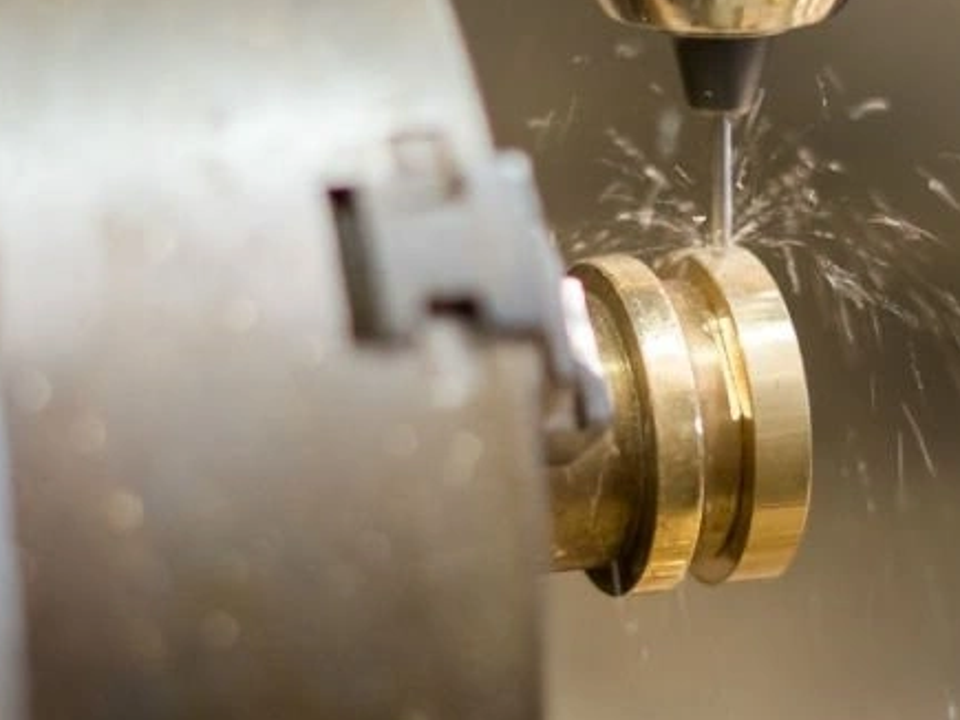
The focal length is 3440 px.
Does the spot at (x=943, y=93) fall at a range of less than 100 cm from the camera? yes
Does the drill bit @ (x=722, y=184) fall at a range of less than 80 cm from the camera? yes
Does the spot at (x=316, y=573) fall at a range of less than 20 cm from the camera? no
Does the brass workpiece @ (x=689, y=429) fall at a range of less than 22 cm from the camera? no
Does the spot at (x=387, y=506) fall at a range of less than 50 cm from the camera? yes
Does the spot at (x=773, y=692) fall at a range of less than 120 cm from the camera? yes
